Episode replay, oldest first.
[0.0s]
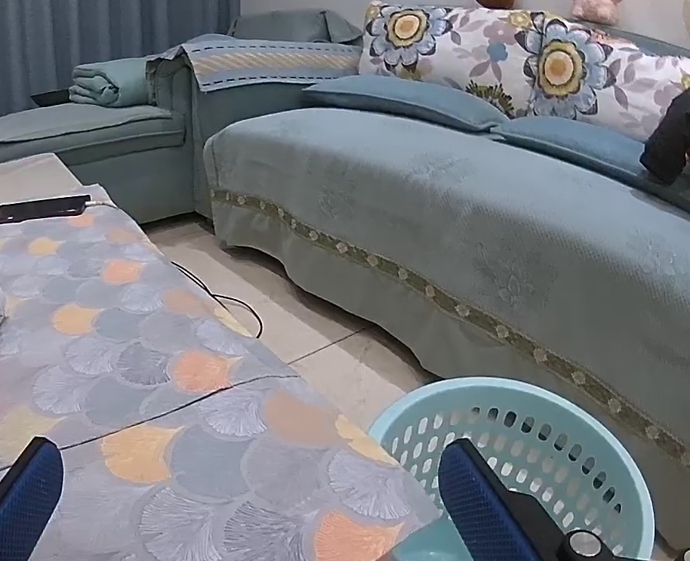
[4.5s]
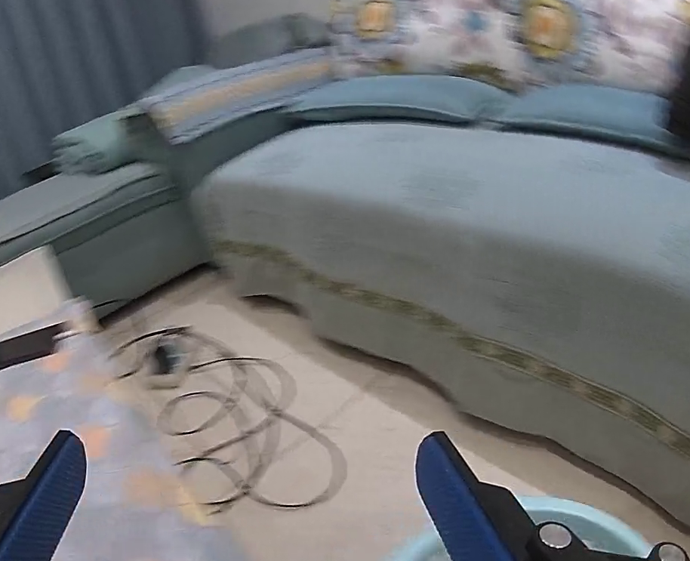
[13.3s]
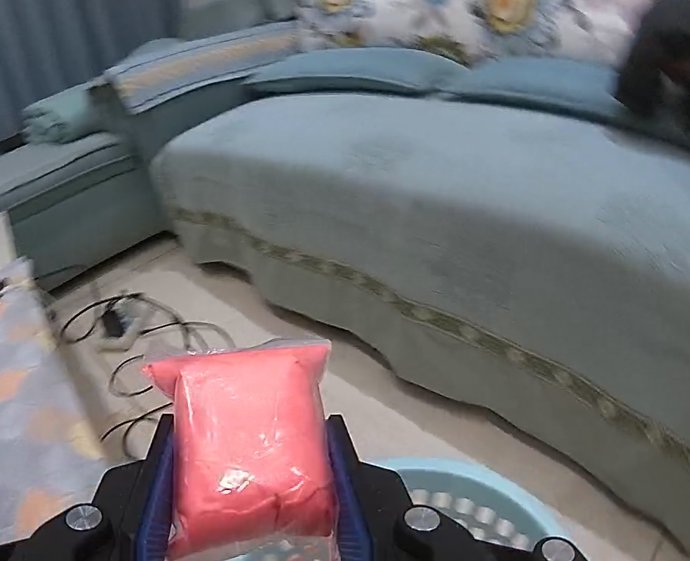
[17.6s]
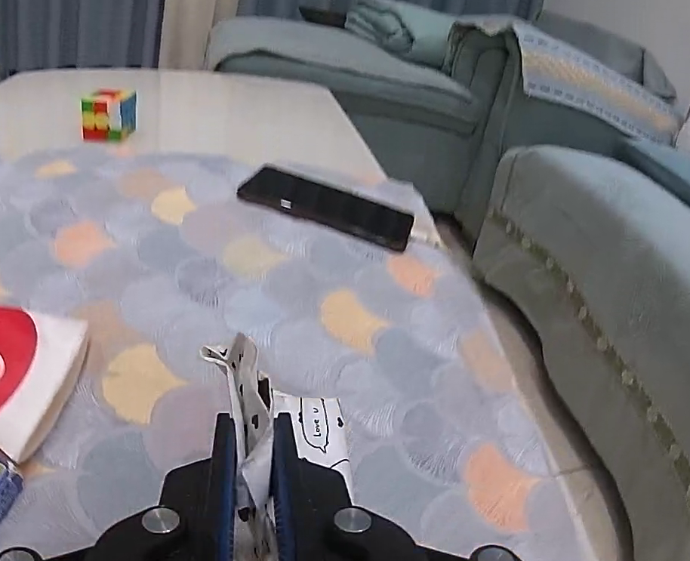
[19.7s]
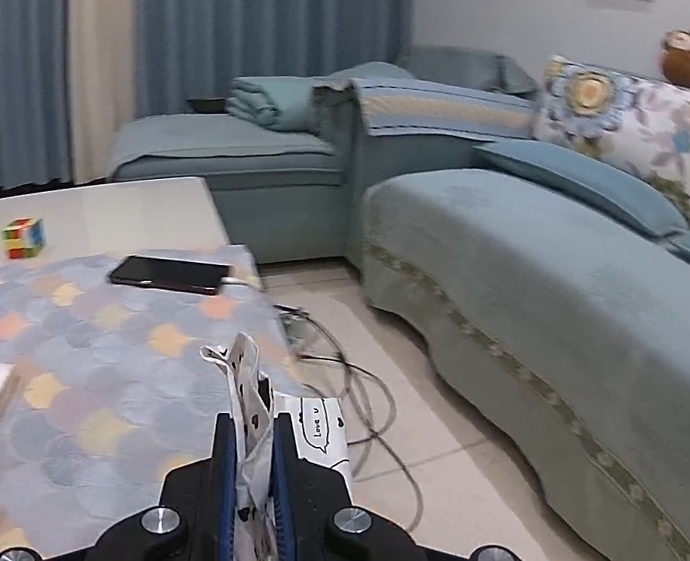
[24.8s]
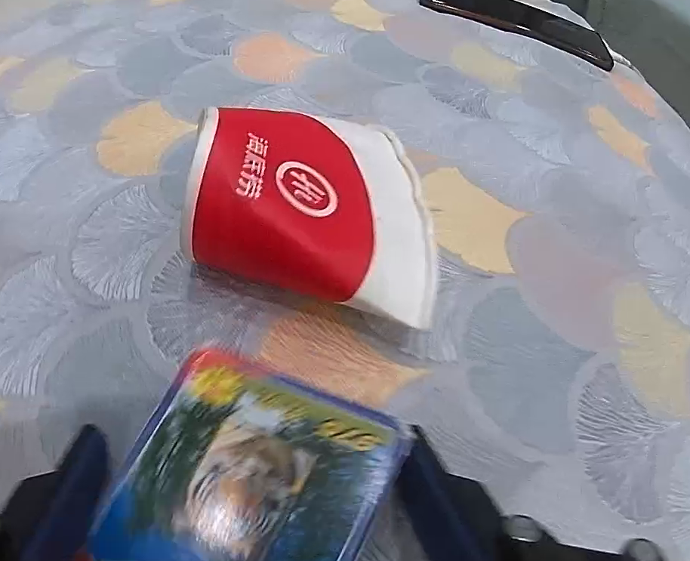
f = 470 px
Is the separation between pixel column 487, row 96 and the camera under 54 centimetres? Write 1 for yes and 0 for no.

1

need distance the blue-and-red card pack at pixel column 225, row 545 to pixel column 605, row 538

11.3 centimetres

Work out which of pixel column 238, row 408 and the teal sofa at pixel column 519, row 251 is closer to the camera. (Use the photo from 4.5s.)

The teal sofa at pixel column 519, row 251

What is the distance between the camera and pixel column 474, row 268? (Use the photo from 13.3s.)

63.7 centimetres

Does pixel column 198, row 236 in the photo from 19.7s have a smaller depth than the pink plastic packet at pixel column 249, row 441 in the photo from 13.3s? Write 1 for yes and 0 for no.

0

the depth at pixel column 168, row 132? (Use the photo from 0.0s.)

140.3 centimetres

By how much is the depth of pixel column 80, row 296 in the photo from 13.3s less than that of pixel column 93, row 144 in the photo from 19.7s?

64.9 centimetres

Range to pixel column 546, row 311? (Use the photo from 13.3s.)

57.6 centimetres

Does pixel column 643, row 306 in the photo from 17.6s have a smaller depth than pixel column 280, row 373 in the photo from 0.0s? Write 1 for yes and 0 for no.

0

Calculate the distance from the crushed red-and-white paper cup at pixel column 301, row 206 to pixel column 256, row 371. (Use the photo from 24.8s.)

4.6 centimetres

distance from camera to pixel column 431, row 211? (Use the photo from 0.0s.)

83.7 centimetres

